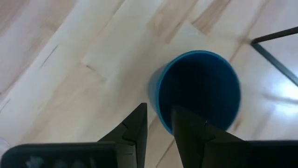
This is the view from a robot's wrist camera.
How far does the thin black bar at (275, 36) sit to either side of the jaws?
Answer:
17 cm to the right.
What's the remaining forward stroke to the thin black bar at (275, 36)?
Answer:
Estimated 13 cm.
